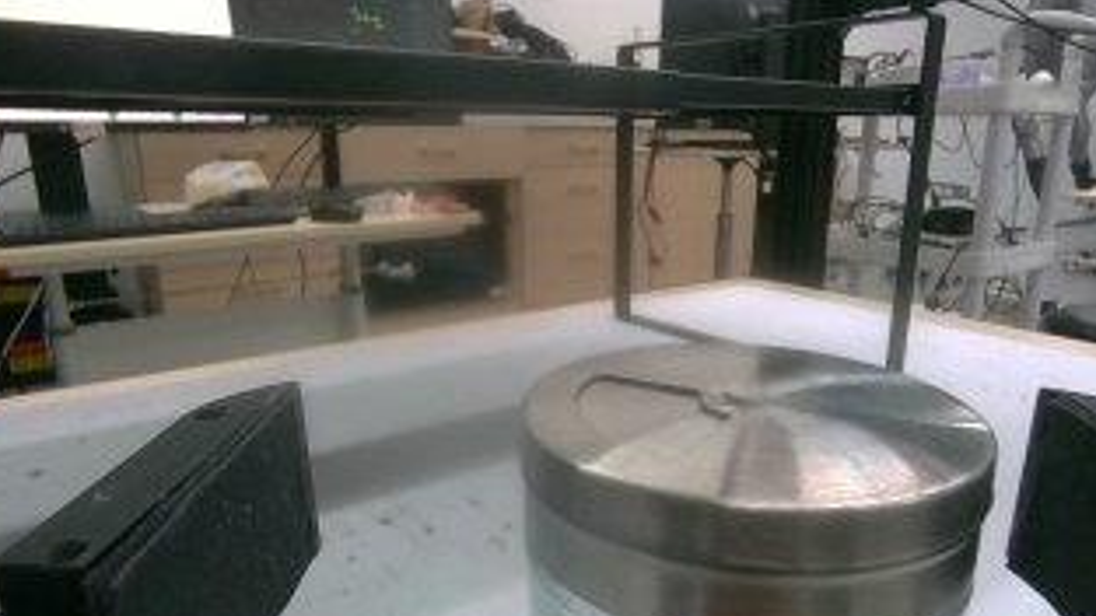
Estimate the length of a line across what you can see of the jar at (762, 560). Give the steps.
True span ≈ 4.2 cm
Edges: (530, 560), (975, 560)
Apparent span = 975 − 530 = 445 px
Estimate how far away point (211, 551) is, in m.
0.066
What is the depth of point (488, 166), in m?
2.813
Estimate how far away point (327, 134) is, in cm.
171.5
